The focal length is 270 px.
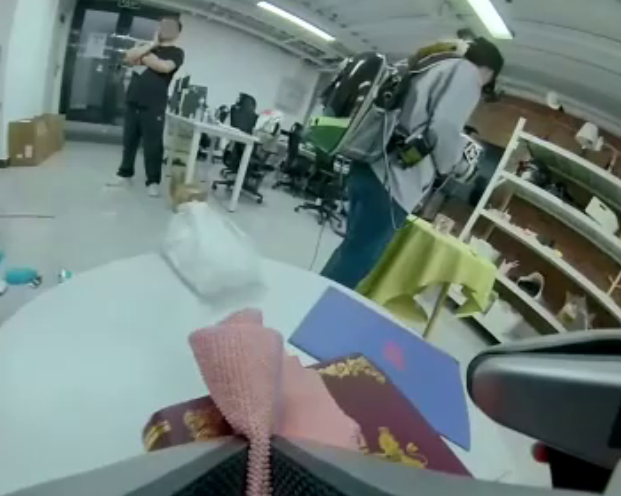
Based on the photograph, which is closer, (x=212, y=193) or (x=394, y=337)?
(x=394, y=337)

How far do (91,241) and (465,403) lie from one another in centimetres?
181.9

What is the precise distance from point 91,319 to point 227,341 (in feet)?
0.485

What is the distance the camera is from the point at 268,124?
153.98 inches

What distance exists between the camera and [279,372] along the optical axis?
11.0 centimetres

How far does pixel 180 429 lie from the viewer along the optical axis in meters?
0.090

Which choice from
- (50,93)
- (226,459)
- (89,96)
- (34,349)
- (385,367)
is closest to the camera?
(226,459)

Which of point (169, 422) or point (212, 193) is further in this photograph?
point (212, 193)

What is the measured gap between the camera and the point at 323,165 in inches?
157.79

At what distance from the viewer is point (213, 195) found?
287.3cm

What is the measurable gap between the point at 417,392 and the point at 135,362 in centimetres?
26.7

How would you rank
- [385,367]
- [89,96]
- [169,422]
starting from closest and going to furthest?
[169,422] → [385,367] → [89,96]

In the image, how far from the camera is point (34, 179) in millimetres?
1732

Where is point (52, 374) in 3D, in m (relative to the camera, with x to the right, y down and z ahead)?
(-0.164, 0.076, 0.109)

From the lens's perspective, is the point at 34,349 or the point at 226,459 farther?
the point at 34,349

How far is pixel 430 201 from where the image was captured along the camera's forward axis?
11.283ft

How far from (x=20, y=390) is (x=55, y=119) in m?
4.276

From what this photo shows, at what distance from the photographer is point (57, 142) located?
2633mm

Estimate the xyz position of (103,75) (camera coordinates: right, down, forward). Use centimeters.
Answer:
(-322.8, -313.8, 346.1)

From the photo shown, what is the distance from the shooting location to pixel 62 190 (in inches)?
68.15

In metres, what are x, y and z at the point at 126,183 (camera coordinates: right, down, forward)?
(-1.790, -0.731, 2.325)

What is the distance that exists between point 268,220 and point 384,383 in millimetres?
2734

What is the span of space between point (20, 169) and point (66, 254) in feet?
6.632
